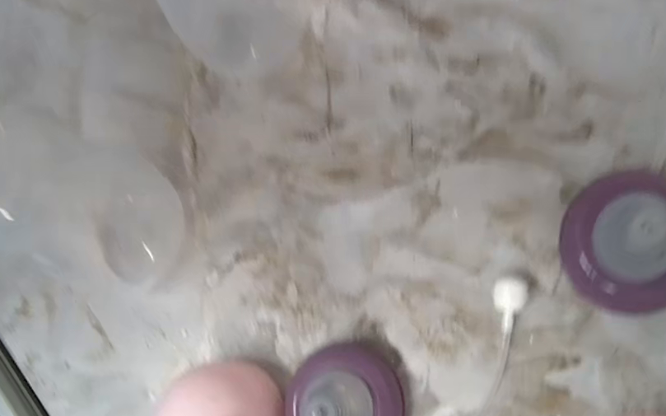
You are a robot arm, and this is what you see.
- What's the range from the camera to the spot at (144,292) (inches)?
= 14.0
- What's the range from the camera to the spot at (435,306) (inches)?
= 11.8
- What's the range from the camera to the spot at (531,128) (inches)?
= 12.3
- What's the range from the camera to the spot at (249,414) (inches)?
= 11.1
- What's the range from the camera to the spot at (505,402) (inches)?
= 10.9
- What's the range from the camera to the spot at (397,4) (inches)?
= 14.0
